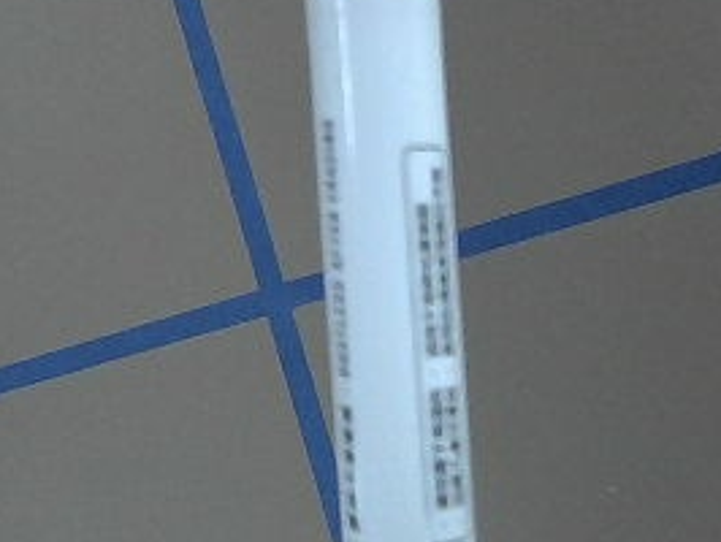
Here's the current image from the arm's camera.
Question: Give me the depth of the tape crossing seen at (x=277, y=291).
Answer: 47.0 centimetres.

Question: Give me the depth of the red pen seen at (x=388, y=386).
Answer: 13.0 centimetres.

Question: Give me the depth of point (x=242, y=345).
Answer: 47.5 centimetres.

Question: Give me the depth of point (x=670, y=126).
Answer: 43.4 centimetres.

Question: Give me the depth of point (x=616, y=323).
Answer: 44.4 centimetres.

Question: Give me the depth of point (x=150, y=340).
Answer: 48.3 centimetres.

